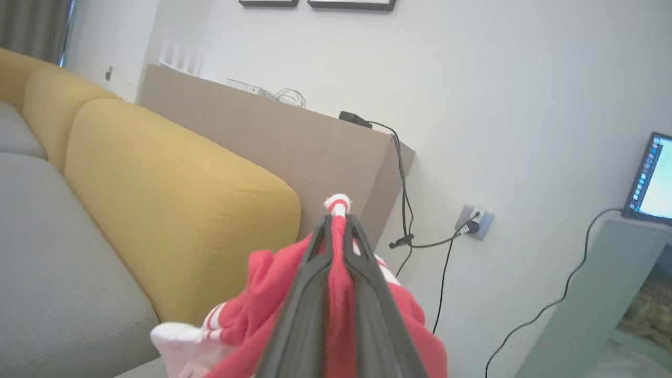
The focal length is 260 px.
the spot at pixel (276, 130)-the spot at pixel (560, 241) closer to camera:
The spot at pixel (560, 241).
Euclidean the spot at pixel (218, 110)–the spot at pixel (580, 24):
1229 millimeters.
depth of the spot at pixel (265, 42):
1282 millimeters.
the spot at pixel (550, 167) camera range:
683 millimeters.
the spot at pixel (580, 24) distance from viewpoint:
671 millimeters.
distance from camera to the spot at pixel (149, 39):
1406 millimeters.
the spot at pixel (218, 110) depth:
1082 millimeters.
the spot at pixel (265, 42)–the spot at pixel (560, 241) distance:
1419 millimeters.
